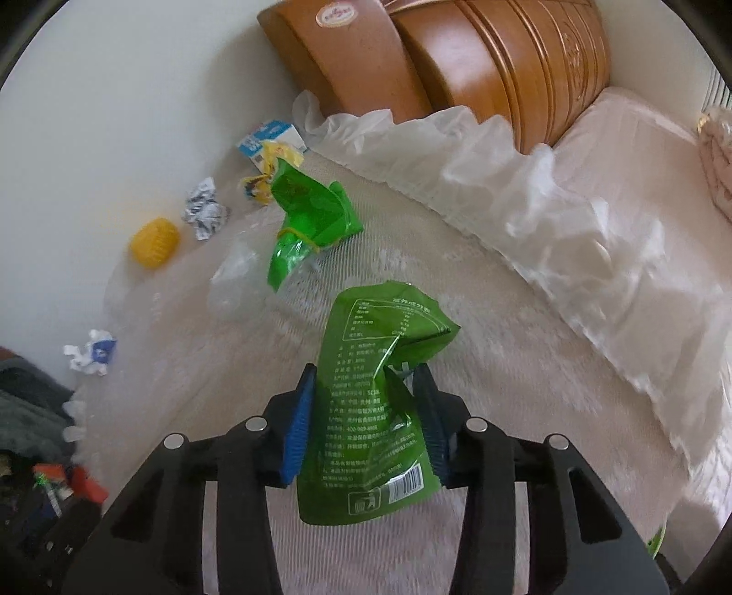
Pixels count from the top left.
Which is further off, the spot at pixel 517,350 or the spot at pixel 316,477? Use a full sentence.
Seen from the camera, of the spot at pixel 517,350 and the spot at pixel 316,477 the further one is the spot at pixel 517,350.
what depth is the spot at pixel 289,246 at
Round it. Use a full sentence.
The spot at pixel 289,246 appears at a camera distance of 0.16 m.
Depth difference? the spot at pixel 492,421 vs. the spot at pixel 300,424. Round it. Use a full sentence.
Measured from the camera, the spot at pixel 492,421 sits behind the spot at pixel 300,424 by 0.03 m.
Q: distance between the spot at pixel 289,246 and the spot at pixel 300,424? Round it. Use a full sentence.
The segment joining the spot at pixel 289,246 and the spot at pixel 300,424 has a length of 0.10 m.
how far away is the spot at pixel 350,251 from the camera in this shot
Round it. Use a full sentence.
Looking through the camera, the spot at pixel 350,251 is about 0.19 m away.
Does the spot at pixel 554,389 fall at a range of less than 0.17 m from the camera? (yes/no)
yes
